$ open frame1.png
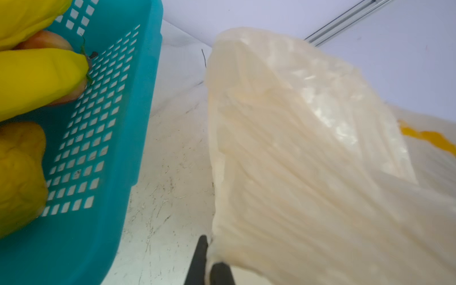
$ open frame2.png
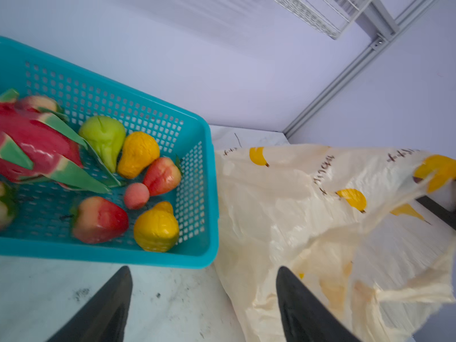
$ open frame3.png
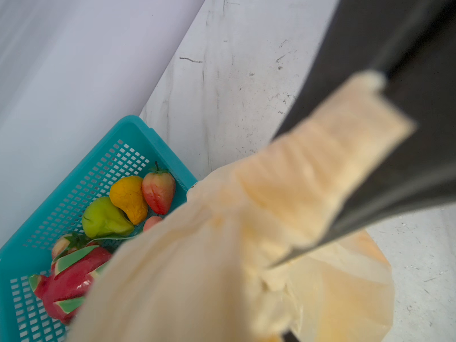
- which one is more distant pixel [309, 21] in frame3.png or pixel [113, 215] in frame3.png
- pixel [309, 21] in frame3.png
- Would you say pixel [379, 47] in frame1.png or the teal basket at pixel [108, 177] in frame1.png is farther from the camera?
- pixel [379, 47] in frame1.png
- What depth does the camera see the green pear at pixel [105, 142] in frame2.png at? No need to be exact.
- 29 cm
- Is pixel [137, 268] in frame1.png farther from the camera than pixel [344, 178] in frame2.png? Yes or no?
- no
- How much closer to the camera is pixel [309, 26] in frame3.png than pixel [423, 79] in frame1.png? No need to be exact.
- 8 cm
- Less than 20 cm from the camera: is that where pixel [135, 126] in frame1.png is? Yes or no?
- yes
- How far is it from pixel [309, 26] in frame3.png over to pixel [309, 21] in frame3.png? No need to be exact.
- 1 cm
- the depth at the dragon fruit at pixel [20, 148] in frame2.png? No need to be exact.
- 19 cm
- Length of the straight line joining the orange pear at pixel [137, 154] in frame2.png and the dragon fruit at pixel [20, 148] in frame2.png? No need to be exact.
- 15 cm
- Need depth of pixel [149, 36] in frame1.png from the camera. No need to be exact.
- 17 cm
